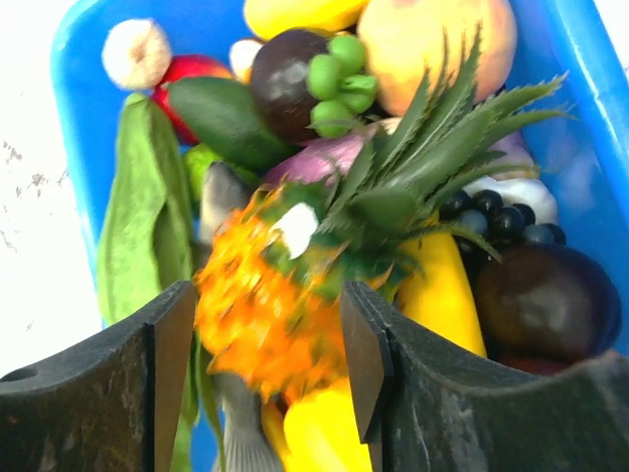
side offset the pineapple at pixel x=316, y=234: 1.9 centimetres right
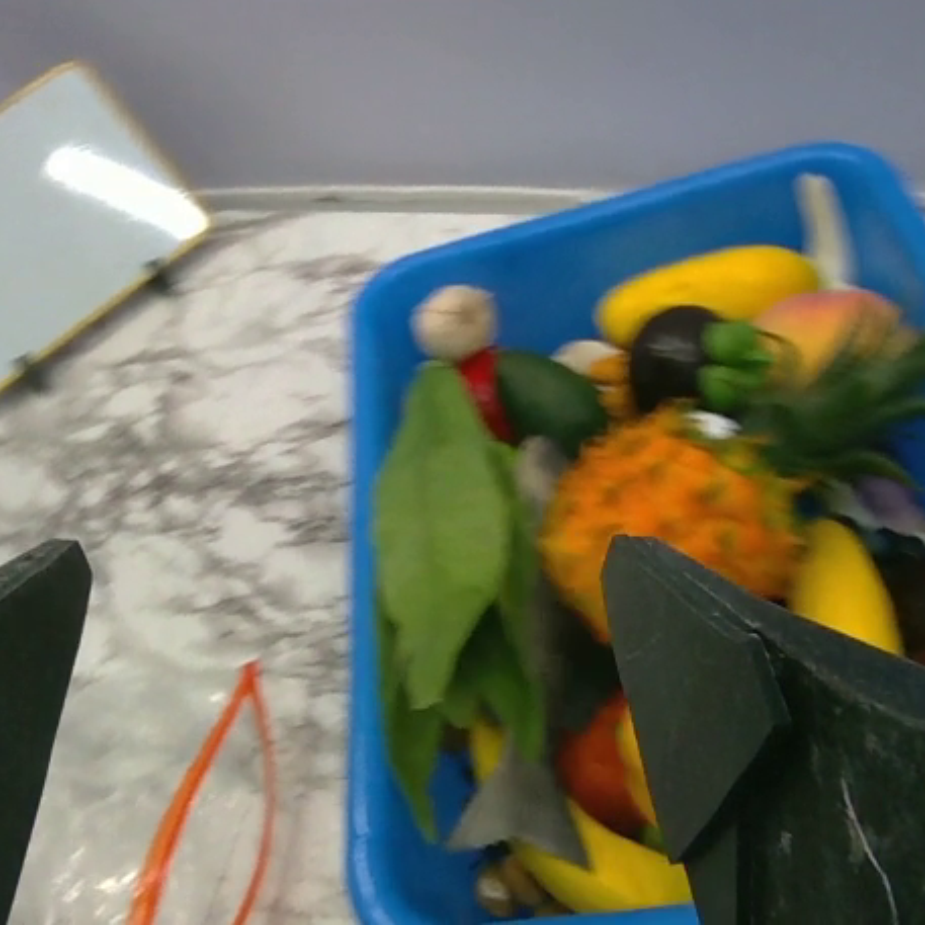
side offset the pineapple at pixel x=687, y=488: 12.2 centimetres right
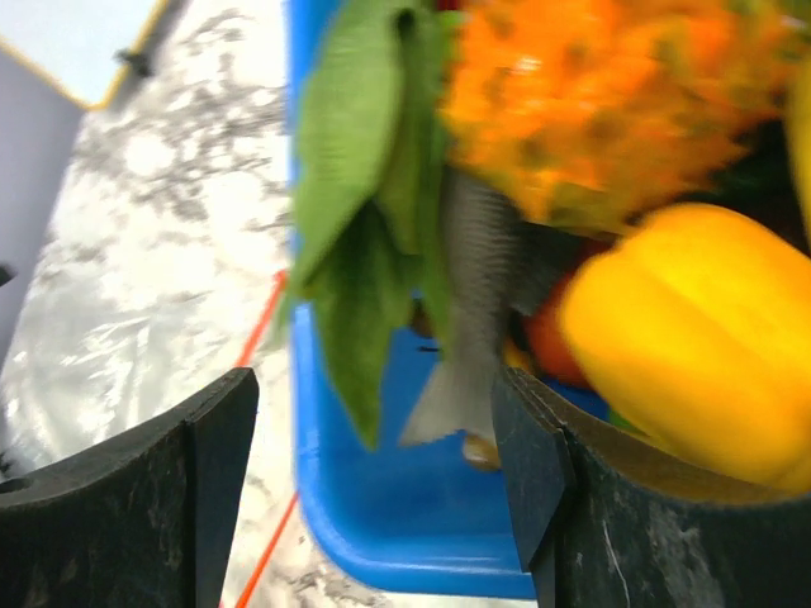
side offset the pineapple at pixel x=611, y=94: 6.1 centimetres right
